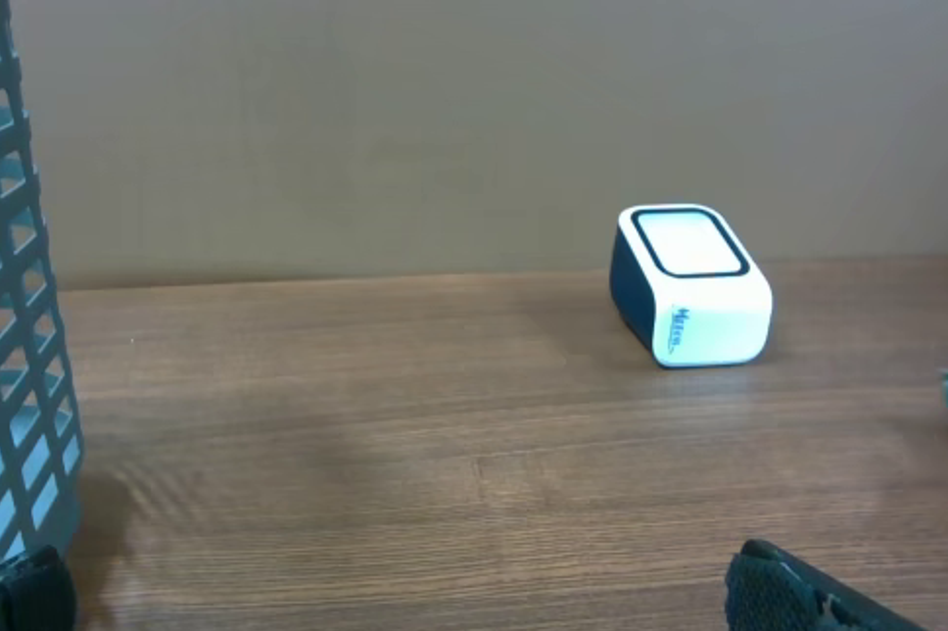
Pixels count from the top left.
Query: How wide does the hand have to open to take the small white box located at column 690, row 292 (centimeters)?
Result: I'd put it at 12.0 centimeters.
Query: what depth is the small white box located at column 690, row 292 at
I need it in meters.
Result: Looks like 0.450 meters.
